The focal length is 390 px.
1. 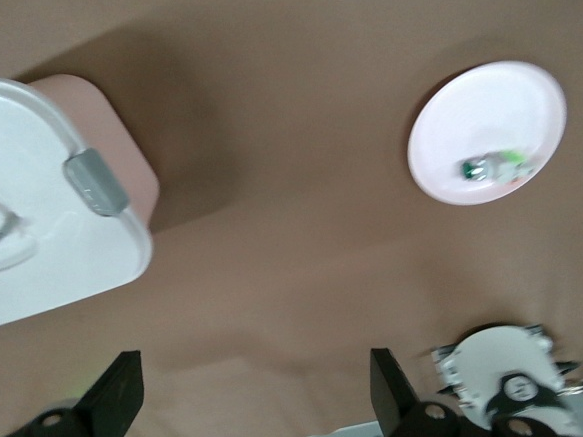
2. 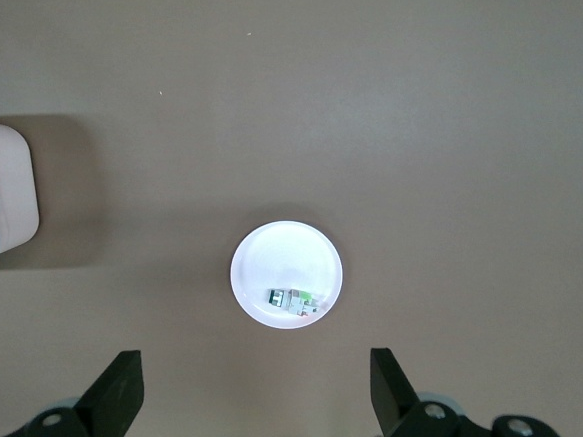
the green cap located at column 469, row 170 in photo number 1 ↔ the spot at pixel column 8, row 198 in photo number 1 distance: 52.4 cm
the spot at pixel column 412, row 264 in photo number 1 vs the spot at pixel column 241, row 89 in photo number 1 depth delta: 15.2 cm
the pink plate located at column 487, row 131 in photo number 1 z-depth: 49.1 cm
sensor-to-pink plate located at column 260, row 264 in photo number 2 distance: 64.9 cm
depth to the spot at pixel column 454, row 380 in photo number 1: 72.9 cm
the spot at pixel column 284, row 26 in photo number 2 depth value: 59.4 cm
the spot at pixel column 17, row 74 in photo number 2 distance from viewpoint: 60.7 cm
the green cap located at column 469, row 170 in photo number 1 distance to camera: 50.2 cm
